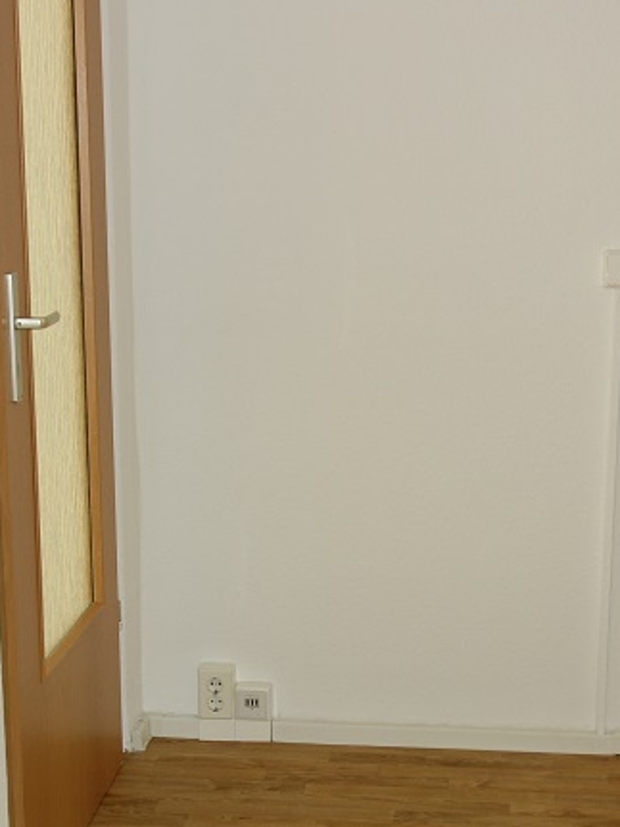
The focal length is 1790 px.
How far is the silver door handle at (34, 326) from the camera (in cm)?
304.3
